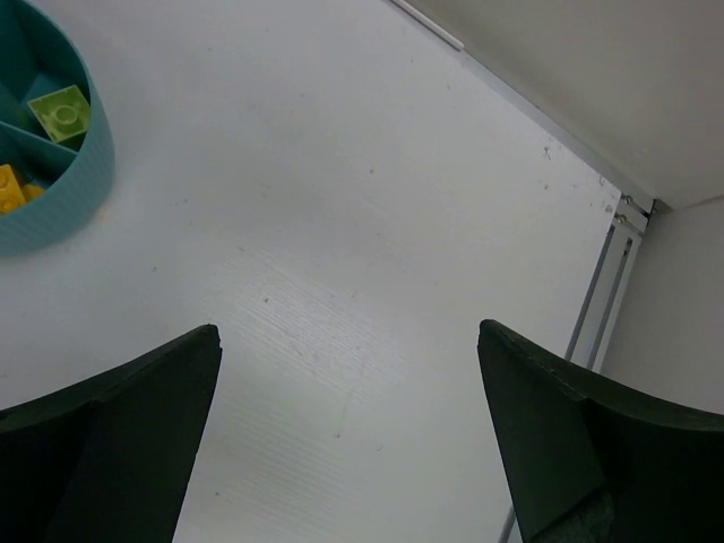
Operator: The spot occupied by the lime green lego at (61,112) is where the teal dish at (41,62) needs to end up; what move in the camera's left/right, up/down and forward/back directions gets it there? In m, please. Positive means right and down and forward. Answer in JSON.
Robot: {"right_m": 0.022, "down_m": 0.038, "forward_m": -0.012}
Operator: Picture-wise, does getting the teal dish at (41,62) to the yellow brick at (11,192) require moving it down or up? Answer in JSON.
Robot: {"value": "down"}
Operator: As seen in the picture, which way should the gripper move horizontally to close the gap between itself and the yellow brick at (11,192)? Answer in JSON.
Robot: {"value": "left"}
